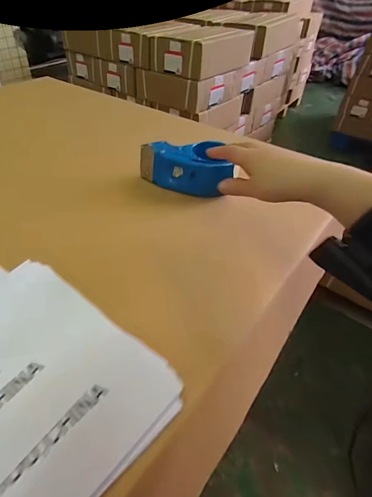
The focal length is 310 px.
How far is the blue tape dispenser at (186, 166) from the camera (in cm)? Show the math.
Edges: (140, 169), (234, 169)
Real span ≈ 15.5 cm
Span in pixels = 234 - 140 = 94 px
Depth = focal length × real span / span in pixels = 310 × 15.5 / 94 = 51.1 cm
